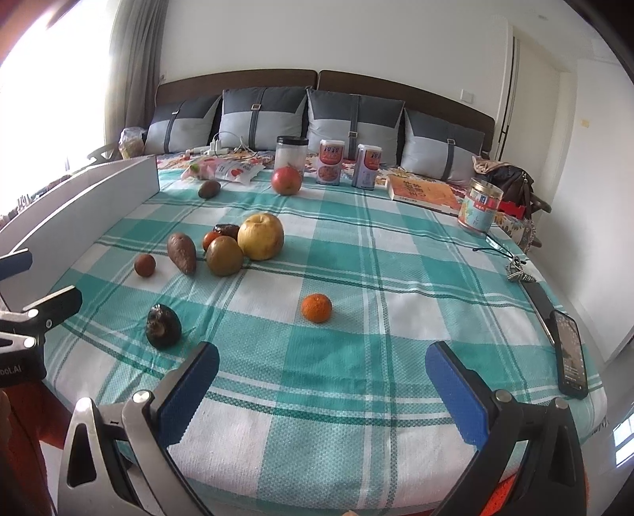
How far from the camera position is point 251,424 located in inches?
6.21

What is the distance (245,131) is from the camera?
1.221 metres

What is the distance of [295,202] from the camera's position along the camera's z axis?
501 millimetres

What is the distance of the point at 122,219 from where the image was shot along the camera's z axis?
0.383 m

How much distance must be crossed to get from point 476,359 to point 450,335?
4.4cm

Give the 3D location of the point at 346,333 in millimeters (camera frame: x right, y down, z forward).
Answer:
(27, 61, 244)

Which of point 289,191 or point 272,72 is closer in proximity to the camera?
point 289,191

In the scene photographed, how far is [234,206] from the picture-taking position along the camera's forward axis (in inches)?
17.85

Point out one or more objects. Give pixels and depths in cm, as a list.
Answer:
- lone tangerine (316, 308): 24.3 cm

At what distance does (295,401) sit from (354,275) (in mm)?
187

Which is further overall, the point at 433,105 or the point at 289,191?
the point at 433,105

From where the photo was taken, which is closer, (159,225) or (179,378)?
(179,378)

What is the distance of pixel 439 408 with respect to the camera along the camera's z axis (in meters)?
0.178

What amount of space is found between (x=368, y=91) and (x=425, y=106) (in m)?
0.383

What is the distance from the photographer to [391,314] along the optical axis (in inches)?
10.69

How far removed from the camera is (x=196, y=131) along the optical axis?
1234 millimetres

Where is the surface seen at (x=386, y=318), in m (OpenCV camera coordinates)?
(0.074, 0.051, 0.264)

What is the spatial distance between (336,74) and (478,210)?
1343 millimetres
